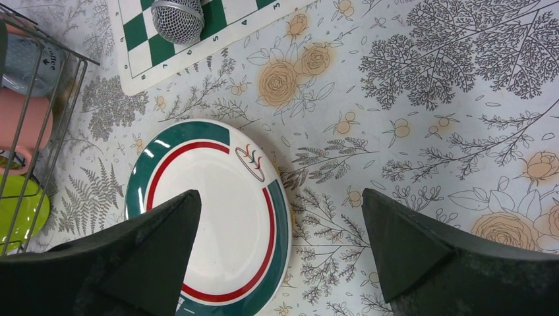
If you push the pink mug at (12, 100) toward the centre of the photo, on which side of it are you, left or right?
left
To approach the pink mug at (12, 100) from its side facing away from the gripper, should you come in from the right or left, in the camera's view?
left
